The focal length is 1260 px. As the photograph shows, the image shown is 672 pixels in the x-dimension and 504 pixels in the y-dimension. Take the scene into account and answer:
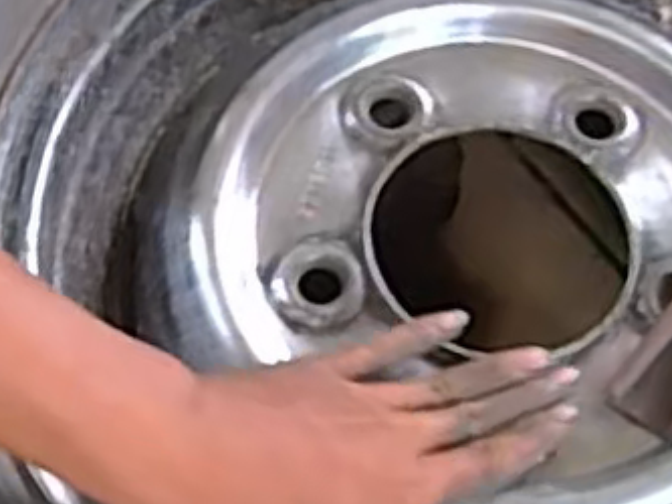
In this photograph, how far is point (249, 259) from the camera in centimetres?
53.9

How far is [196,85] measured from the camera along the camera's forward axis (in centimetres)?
61.4

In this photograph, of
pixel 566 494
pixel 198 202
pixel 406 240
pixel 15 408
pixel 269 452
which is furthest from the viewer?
pixel 406 240

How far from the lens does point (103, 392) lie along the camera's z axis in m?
0.411

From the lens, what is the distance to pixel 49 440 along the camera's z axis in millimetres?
399

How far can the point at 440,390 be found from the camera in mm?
497

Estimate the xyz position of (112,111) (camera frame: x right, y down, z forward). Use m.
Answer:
(-0.107, -0.067, 0.601)

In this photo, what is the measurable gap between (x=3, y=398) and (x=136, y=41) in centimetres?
25.7

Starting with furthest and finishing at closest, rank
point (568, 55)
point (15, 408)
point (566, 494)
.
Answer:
point (568, 55) > point (566, 494) > point (15, 408)

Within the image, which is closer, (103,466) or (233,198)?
(103,466)

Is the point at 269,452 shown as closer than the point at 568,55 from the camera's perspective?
Yes

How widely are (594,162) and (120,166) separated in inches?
8.57

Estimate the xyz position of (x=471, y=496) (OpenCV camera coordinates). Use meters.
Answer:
(0.052, 0.094, 0.486)

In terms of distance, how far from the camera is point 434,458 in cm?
46.9

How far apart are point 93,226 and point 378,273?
0.437ft

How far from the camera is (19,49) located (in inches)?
21.91

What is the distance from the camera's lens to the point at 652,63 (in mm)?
589

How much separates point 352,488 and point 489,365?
0.091 m

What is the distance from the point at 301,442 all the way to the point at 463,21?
24.5 cm

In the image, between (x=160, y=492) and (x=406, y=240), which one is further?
(x=406, y=240)

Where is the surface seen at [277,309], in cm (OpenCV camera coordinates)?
(-2.5, 2.5, 54.2)

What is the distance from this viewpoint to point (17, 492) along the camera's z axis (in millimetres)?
459

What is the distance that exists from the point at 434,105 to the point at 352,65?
0.141ft
